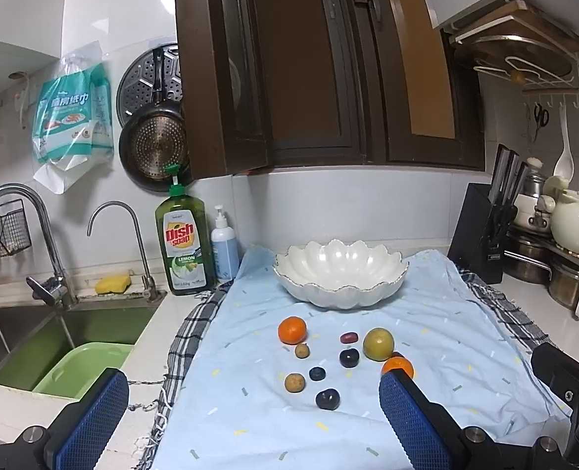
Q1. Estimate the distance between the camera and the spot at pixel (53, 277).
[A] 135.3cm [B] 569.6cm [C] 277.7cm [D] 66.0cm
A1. D

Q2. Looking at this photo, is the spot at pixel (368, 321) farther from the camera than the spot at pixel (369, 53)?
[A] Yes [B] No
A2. B

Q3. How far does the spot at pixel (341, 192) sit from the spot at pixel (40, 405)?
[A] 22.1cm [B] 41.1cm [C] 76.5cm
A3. C

